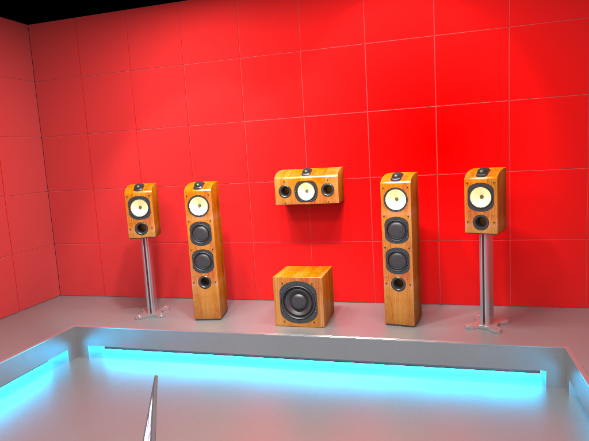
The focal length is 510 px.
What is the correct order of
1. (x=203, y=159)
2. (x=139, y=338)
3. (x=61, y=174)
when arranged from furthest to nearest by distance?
(x=61, y=174) → (x=203, y=159) → (x=139, y=338)

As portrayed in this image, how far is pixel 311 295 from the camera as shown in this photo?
353cm

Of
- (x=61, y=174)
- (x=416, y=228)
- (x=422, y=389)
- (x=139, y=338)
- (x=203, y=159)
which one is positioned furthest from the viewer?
(x=61, y=174)

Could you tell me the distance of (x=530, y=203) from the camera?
3648 millimetres

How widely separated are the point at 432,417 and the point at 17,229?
3681 millimetres

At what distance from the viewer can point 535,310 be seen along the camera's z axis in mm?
3647

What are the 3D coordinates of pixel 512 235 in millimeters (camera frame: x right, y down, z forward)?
(1587, 107, 3708)

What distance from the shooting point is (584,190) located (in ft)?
11.6

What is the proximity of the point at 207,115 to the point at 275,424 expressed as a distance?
2.53 meters

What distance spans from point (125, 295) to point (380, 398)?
8.79 ft

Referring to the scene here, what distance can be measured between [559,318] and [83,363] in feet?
11.3

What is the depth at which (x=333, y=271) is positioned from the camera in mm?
4115

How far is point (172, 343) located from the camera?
3.70m

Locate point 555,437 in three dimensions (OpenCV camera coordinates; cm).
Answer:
(129, 107, 251)

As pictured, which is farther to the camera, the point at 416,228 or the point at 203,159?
the point at 203,159

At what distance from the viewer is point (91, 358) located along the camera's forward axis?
3.92m

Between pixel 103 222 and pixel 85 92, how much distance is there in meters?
1.17

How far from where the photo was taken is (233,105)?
4149mm

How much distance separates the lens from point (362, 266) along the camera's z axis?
4046 millimetres

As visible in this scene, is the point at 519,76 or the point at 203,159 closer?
the point at 519,76

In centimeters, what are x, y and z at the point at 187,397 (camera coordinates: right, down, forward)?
(-66, 110, 317)

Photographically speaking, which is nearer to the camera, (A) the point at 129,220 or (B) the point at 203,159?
(A) the point at 129,220

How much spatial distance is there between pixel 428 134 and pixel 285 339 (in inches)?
71.4
